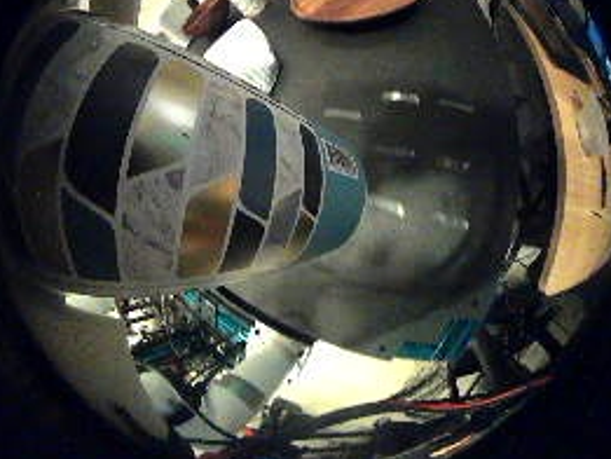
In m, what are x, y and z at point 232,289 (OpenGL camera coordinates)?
(-0.125, -0.111, -0.305)

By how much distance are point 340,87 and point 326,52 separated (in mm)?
81

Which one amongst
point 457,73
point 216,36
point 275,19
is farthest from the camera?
point 216,36

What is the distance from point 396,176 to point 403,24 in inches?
10.17

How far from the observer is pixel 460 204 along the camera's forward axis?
0.520ft

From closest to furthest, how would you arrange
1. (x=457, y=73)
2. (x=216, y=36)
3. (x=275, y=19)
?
(x=457, y=73) < (x=275, y=19) < (x=216, y=36)

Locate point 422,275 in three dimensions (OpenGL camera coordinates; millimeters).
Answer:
(133, -62, -188)

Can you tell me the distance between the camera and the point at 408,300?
0.650ft

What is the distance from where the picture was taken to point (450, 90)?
0.424 feet

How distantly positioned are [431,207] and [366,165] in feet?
0.300

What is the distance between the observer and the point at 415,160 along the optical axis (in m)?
0.169

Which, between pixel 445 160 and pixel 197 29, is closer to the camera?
pixel 445 160

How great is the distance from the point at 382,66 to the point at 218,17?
20.11 inches

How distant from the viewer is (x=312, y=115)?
0.207 meters

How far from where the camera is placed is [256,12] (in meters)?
0.202

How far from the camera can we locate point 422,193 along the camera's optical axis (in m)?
0.173

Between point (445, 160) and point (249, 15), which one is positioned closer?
point (445, 160)

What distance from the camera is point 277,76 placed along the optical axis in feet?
0.709

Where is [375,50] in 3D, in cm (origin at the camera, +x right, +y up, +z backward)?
(10.7, 24.7, -15.1)

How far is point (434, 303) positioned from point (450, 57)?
33.0 cm

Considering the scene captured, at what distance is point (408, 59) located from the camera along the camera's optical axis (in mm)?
138

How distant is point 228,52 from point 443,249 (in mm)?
536

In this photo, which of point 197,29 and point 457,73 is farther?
point 197,29
